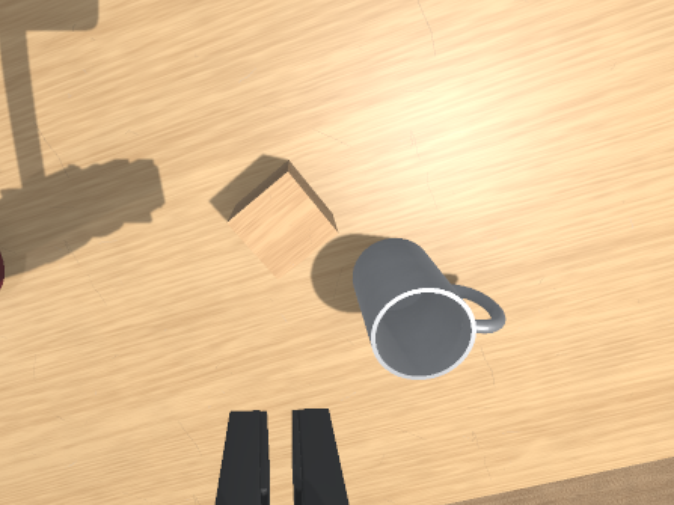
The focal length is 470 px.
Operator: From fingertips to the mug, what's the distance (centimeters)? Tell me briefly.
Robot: Estimated at 29.4 centimeters.
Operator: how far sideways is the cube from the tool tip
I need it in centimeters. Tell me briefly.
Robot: For the cube: 0.6 centimeters to the right.
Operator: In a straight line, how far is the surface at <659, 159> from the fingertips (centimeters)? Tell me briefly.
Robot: Approximately 41.4 centimeters.
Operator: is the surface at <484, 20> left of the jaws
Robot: no
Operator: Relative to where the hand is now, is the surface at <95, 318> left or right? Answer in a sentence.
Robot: I'm going with left.
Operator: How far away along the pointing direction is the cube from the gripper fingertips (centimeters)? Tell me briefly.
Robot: 22.4 centimeters.
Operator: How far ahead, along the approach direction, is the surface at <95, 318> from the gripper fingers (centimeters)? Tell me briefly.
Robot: Roughly 26.1 centimeters.
